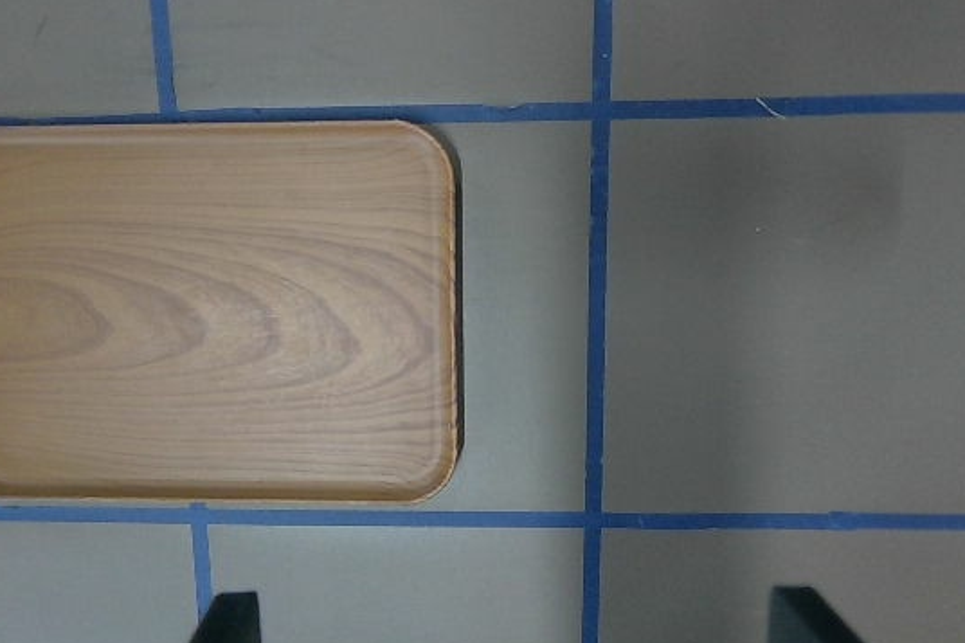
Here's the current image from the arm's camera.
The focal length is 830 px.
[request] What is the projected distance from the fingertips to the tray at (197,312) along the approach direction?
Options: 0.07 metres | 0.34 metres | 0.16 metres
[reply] 0.34 metres
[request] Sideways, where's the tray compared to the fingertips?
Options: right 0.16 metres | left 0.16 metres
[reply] left 0.16 metres
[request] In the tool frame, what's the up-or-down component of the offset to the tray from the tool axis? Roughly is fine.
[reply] up 0.02 metres
